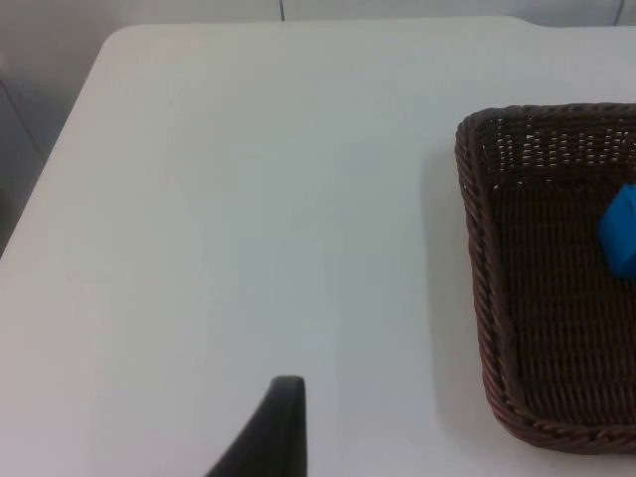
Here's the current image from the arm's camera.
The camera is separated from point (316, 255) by 504mm.
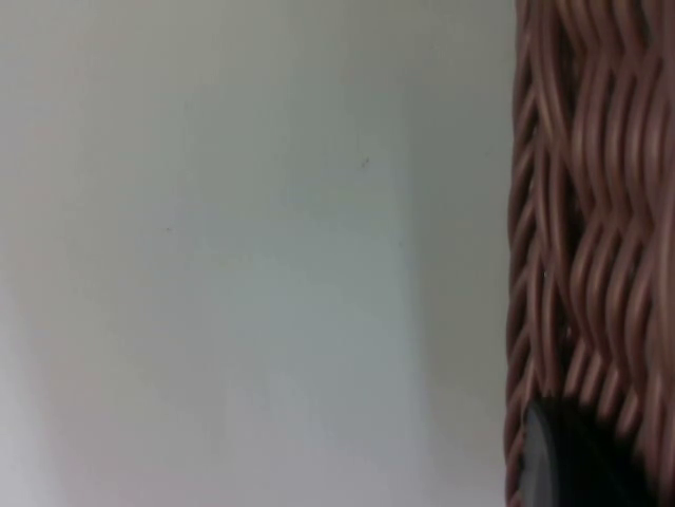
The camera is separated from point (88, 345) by 212mm.
